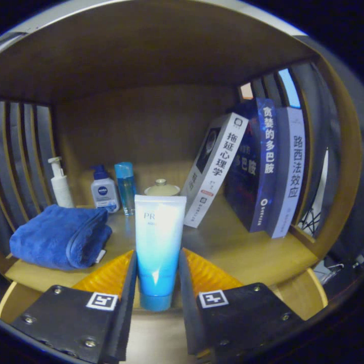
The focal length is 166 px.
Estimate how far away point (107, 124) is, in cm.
39.2
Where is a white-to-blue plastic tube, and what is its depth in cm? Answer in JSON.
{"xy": [159, 242], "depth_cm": 12.4}
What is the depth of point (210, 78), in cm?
30.4
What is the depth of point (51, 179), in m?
0.34
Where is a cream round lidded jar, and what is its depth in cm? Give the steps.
Pixel: (162, 189)
Opposite edges: (149, 187), (180, 188)
Span in the image = √((180 − 149)² + (188 − 187)²) = 31 px
True span ≈ 7.1 cm
Distance from the camera = focal length × true span / span in the image = 166 × 7.1 / 31 = 38.0 cm
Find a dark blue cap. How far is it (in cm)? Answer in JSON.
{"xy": [100, 173], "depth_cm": 37.2}
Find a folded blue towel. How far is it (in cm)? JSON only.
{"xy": [61, 236], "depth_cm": 20.8}
